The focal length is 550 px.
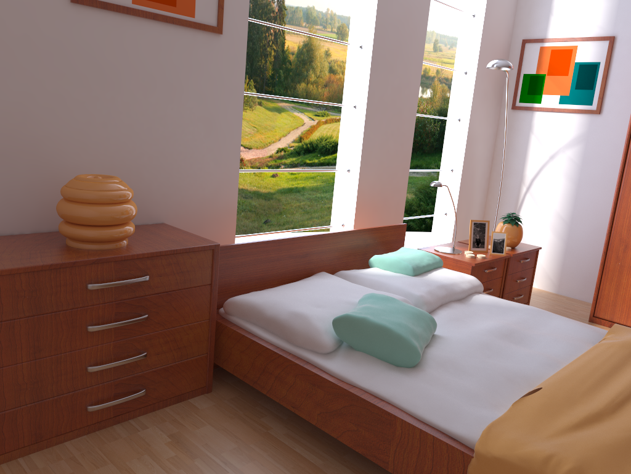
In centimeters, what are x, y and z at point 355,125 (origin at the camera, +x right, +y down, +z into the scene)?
(23, -66, 323)

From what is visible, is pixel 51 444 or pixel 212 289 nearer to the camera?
pixel 51 444

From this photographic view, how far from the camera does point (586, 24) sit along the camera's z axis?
3.82 meters

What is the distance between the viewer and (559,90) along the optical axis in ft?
13.1

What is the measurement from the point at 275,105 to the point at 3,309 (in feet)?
12.9

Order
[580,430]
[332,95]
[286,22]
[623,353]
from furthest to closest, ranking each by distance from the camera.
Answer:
[332,95], [286,22], [623,353], [580,430]

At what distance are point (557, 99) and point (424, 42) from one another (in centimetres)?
125

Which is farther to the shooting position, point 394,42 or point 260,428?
point 394,42

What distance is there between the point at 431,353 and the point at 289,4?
4060 millimetres

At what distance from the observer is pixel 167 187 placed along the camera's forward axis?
2.35m

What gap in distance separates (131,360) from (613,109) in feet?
11.5

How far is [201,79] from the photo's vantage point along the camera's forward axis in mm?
2354

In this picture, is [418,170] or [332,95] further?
[332,95]

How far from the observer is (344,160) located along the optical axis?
331 centimetres

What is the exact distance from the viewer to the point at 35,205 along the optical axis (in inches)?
77.9

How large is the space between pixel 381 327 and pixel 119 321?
896 millimetres

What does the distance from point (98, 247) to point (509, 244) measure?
8.37 feet

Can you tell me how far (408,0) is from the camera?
3.23 m

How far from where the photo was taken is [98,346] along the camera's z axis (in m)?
1.83

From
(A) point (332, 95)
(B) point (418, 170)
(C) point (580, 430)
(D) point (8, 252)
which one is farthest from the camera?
(A) point (332, 95)

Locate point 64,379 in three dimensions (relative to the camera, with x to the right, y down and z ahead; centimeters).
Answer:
(-81, 46, 177)

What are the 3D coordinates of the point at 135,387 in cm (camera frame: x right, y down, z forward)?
(-65, 54, 196)

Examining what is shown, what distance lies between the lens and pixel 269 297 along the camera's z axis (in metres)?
2.23
